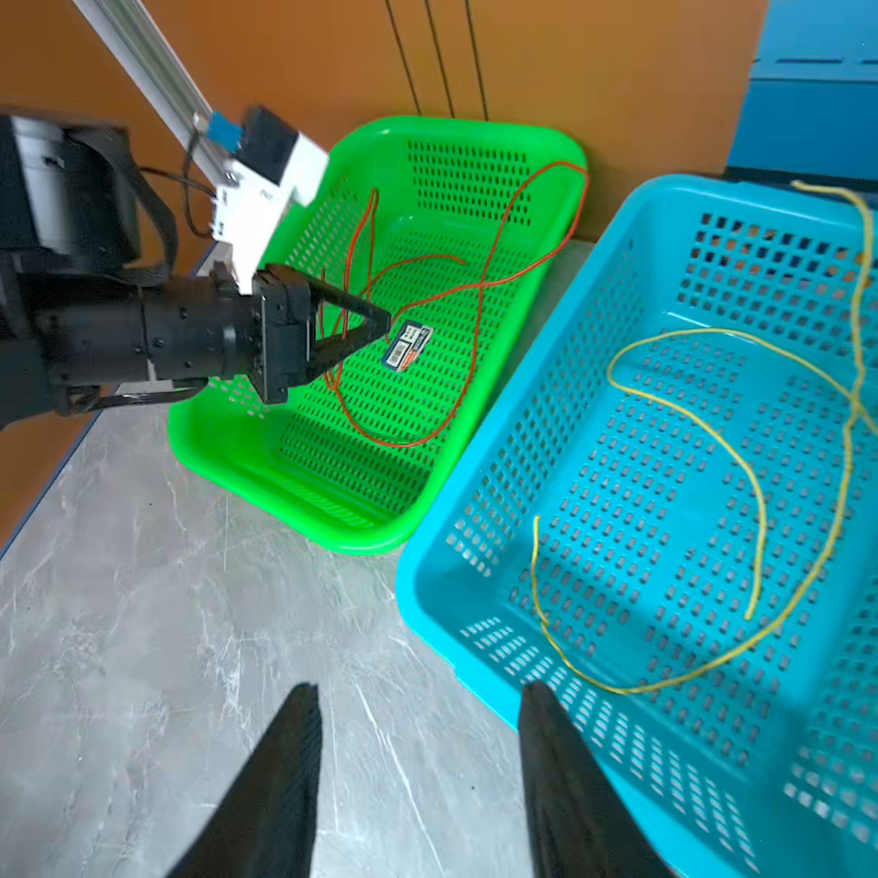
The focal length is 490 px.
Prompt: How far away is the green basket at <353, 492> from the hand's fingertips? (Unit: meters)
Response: 0.365 meters.

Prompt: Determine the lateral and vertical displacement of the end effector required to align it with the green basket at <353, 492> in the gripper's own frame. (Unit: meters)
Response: Left 0.073 meters, down 0.162 meters.

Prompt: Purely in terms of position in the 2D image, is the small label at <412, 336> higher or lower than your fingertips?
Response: Higher.

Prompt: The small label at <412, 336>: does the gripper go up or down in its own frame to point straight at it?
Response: Down.

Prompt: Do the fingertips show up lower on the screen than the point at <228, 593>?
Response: Yes.

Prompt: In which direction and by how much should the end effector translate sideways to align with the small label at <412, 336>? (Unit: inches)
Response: Left 0.9 inches.

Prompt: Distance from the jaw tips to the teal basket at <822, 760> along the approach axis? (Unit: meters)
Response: 0.104 meters.

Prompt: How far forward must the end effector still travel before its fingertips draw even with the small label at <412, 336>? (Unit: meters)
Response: 0.426 meters.

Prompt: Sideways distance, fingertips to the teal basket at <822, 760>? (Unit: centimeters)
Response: Right 21.2 centimeters.

